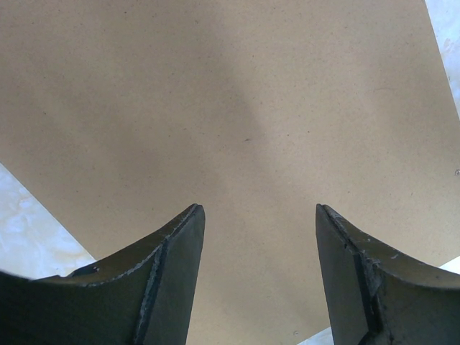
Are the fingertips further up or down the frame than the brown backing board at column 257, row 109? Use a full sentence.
In the frame, the fingertips appear further down.

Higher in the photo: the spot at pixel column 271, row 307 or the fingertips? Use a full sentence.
The fingertips are higher in the photo.

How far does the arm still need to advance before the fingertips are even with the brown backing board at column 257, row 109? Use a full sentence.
Only counting the approach direction, the brown backing board at column 257, row 109 is forward of the fingertip plane by 9.6 centimetres.

